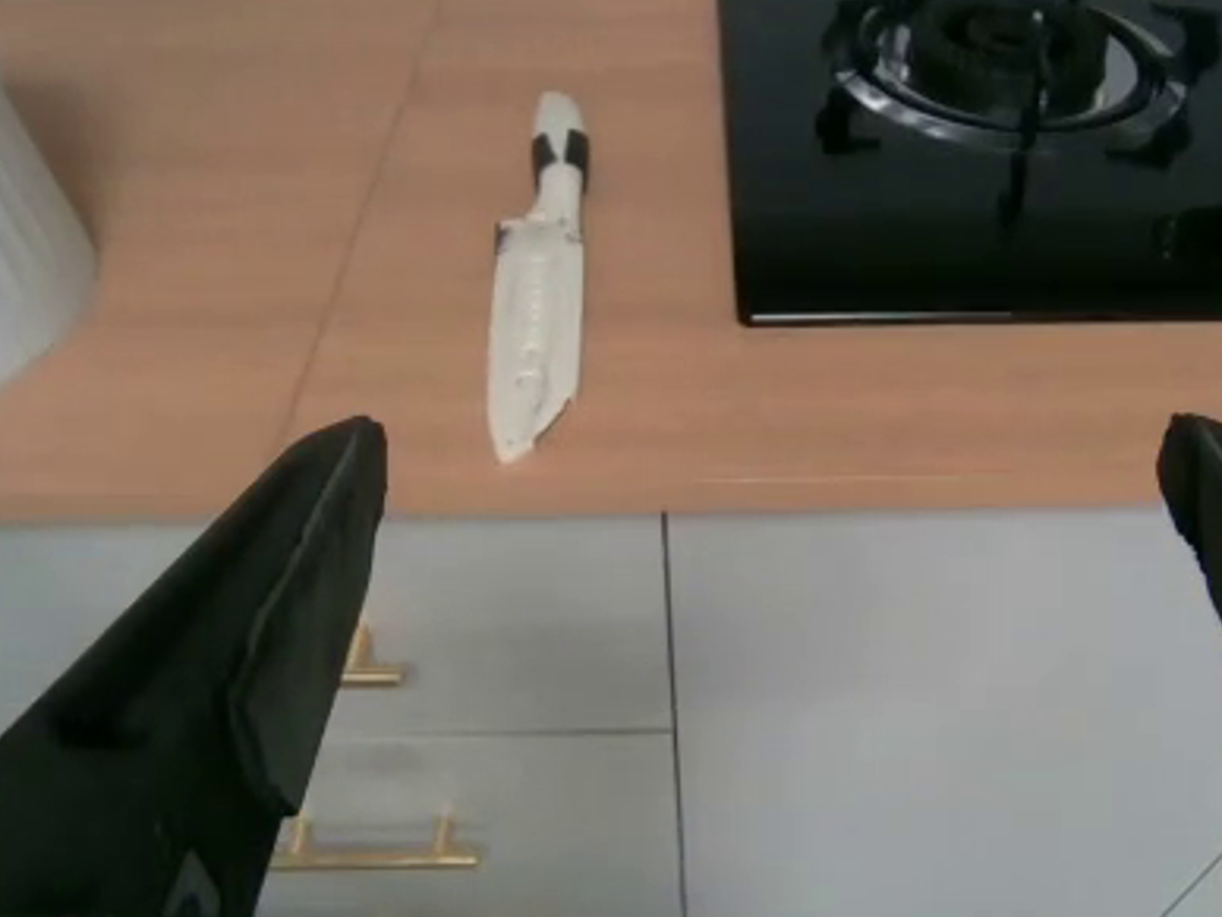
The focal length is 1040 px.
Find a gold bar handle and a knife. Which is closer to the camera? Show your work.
Gold bar handle: at (382, 672), depth ≈ 55.6 cm
Knife: at (536, 275), depth ≈ 49.1 cm
Compare the depths: 49.1 < 55.6
Answer: knife
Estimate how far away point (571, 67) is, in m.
0.653
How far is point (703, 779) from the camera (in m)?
0.715
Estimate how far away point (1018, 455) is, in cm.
44.9
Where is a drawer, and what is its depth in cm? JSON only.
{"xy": [559, 801], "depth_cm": 73.8}
